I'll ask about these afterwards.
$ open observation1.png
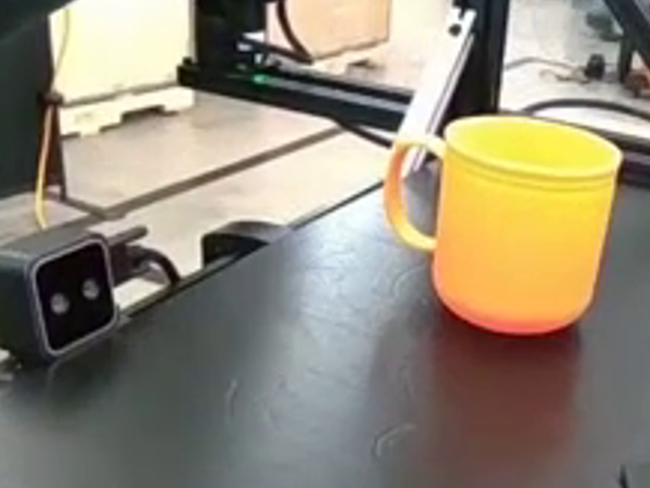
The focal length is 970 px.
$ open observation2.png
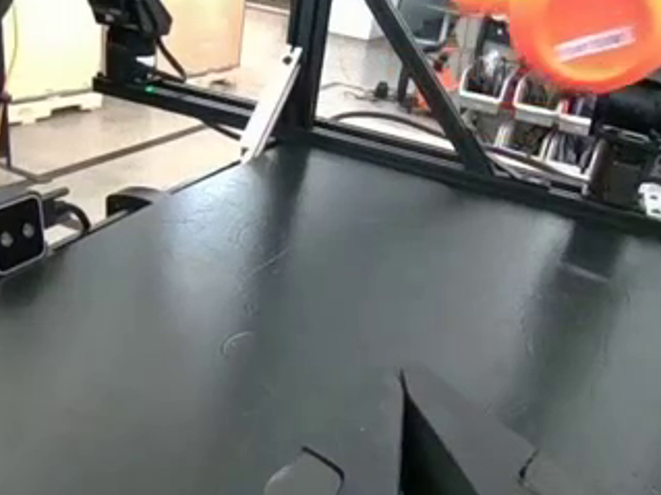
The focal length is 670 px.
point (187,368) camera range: 37 cm
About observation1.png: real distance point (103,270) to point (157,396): 7 cm
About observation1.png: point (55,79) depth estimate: 289 cm
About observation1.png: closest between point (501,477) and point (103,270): point (501,477)
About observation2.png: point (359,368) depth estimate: 39 cm
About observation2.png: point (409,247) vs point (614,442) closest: point (614,442)
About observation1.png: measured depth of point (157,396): 42 cm
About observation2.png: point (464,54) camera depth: 242 cm
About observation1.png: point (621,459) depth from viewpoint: 38 cm
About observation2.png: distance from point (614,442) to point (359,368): 15 cm
